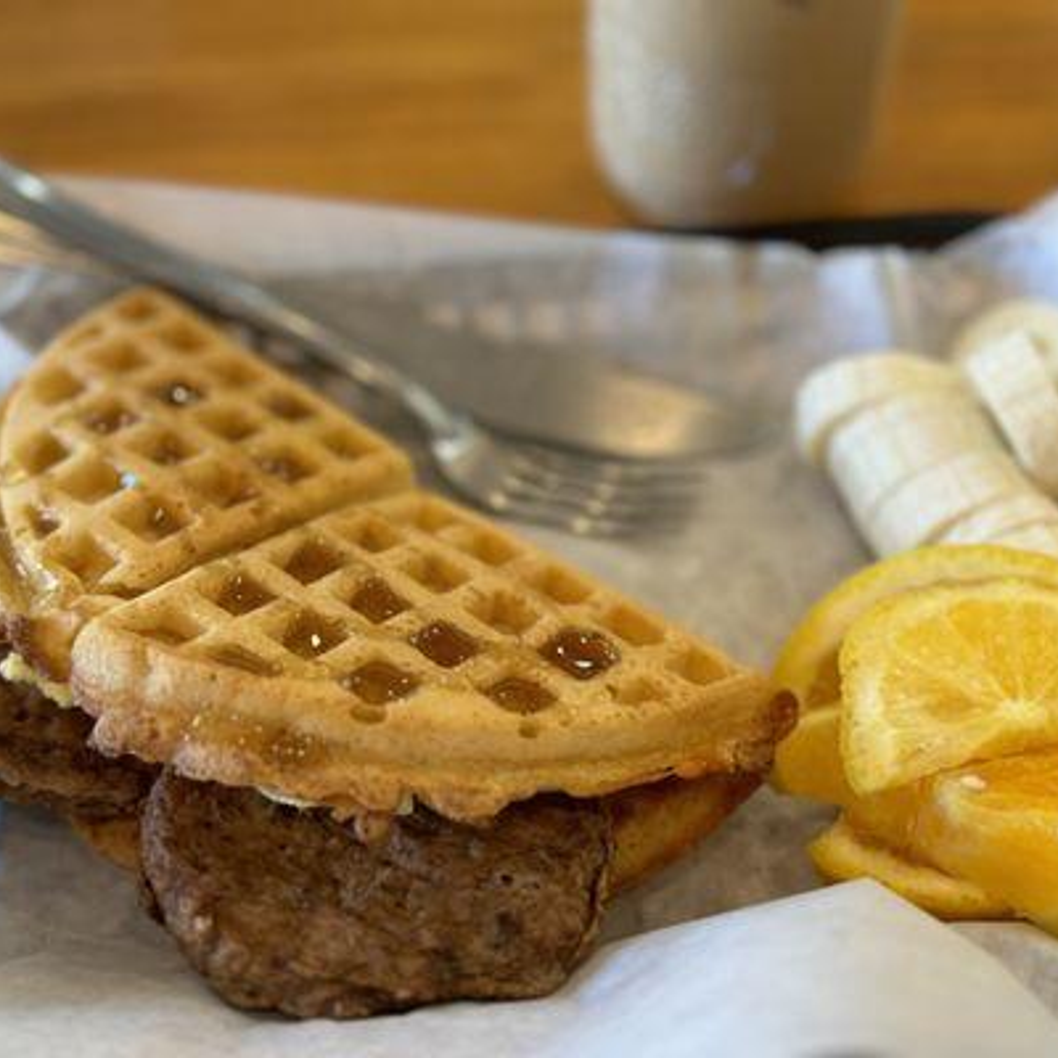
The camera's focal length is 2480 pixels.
**The orange slice @ (1003, 675) — depth?**
around 0.447 meters

**Tell me the distance from the camera to the banana slice @ (860, 392).**
around 0.546 meters

**What is the distance between the camera and the waffle sandwich @ (318, 681)?**
around 0.432 meters

**Distance of the fork @ (440, 421) from camera < 0.3 meters? (Y/N)**
N

**Hey, which is nearer the camera, the surface at (564, 64) or the browned sausage patty @ (374, 900)?**
the browned sausage patty @ (374, 900)

**What is the distance between the camera and the golden brown waffle @ (411, 673)?**
around 0.440 meters

